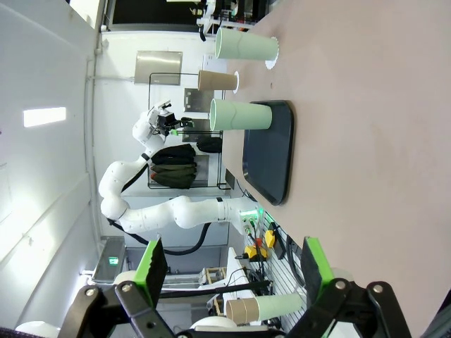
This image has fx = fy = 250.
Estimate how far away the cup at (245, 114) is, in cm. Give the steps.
Actual span ≈ 17.0 cm
Opposite edges: (210, 114), (271, 114)
Span in the image = 271 - 210 = 61 px
Distance from the camera = focal length × actual span / span in the image = 250 × 17.0 / 61 = 69.7 cm
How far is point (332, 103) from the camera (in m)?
0.413
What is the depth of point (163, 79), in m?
4.069
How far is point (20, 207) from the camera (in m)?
1.789
